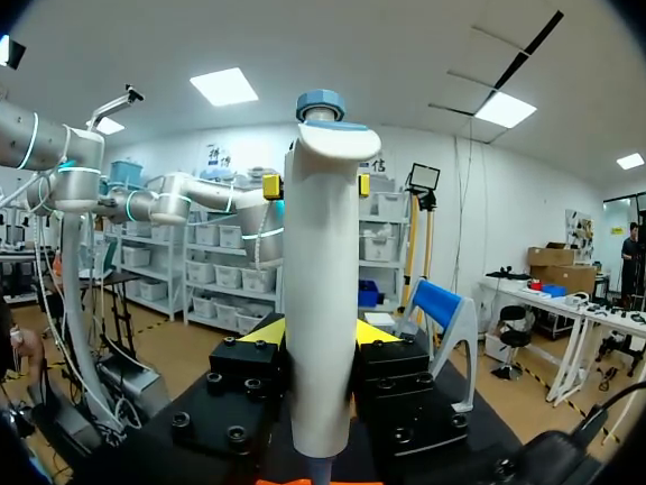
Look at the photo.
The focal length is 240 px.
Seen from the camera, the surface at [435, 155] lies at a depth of 2.6 metres.
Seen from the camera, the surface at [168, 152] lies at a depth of 2.9 metres.
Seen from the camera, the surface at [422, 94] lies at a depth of 1.9 metres.
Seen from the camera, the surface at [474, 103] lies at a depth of 1.8 metres.
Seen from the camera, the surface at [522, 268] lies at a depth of 2.5 metres.
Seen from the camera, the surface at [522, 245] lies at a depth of 2.5 metres.
